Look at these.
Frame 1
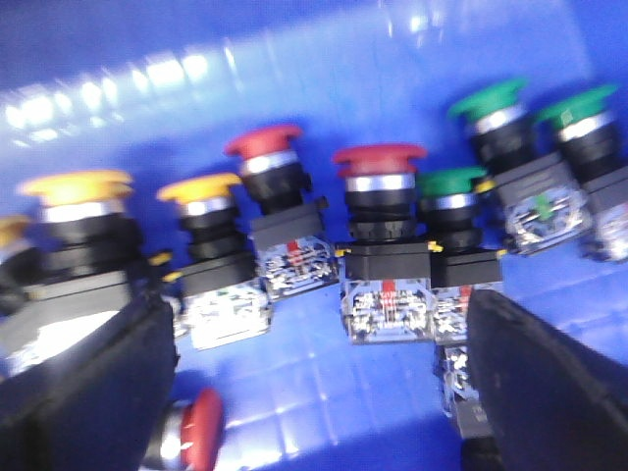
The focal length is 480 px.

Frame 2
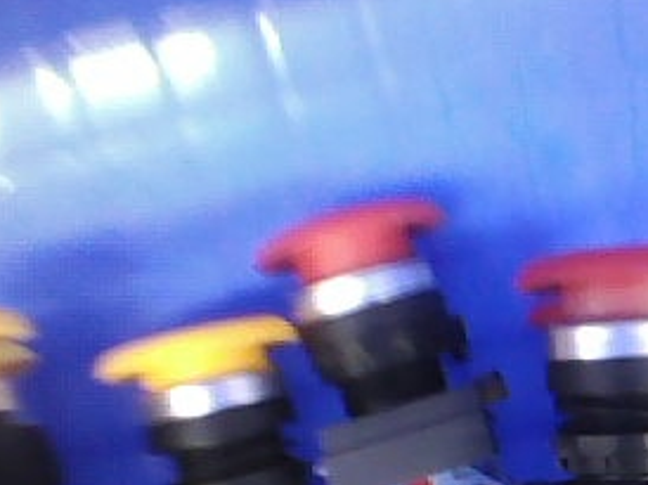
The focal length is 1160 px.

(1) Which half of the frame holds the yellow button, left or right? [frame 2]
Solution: left
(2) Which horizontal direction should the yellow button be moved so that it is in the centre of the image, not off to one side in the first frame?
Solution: right
